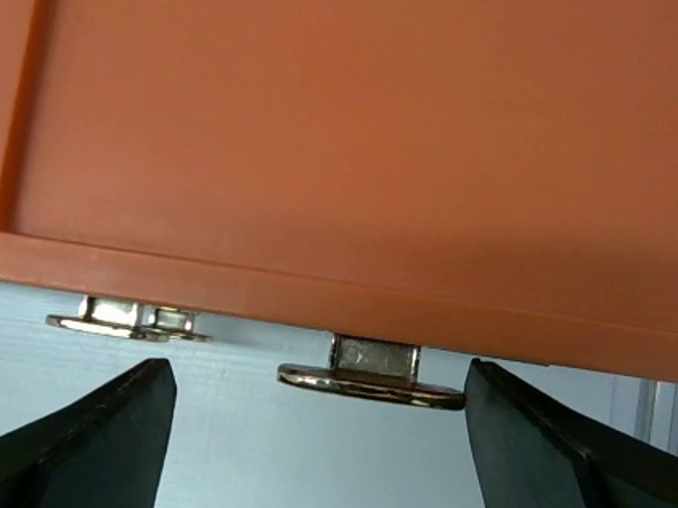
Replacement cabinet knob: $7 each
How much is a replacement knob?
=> A replacement knob costs $7.
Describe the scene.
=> A large orange panel with a raised rim fills the upper part of the view. Shiny metal fittings with flat ends stick out below its edge, against a pale blue-grey surface. Two dark gripper fingers reach in from the lower corners.
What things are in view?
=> An orange panel, shiny metal knob-like fittings, a pale blue-grey surface and two dark gripper fingers.
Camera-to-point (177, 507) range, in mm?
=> The estimated depth of point (177, 507) from the camera is 318 mm.
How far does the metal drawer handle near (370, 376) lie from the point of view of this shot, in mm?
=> The distance from the camera to the metal drawer handle near (370, 376) is 132 mm.
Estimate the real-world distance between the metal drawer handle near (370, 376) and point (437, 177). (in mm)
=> As the crow flies, the metal drawer handle near (370, 376) to point (437, 177) is 48 mm.
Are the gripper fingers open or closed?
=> Open, spread apart
